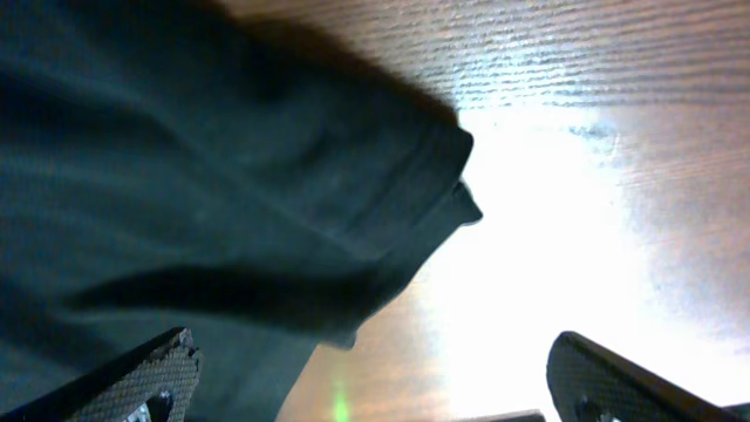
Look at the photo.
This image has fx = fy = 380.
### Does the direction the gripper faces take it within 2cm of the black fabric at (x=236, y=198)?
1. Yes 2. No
2

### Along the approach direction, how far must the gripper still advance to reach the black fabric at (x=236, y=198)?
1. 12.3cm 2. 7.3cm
2

